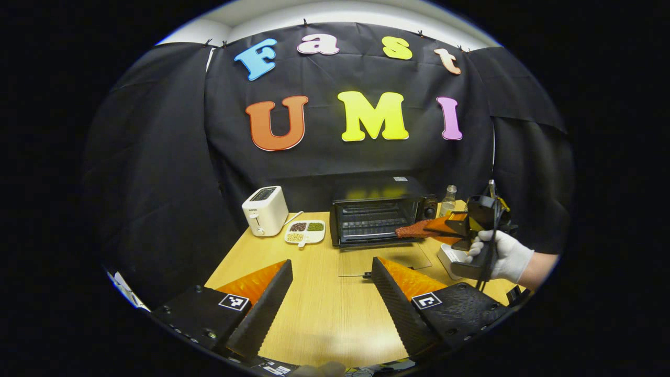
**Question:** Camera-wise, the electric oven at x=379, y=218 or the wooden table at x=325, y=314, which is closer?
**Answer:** the wooden table

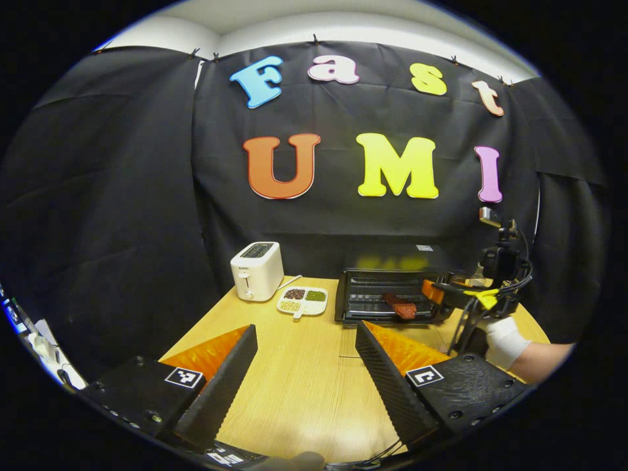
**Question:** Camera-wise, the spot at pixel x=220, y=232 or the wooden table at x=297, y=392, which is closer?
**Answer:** the wooden table at x=297, y=392

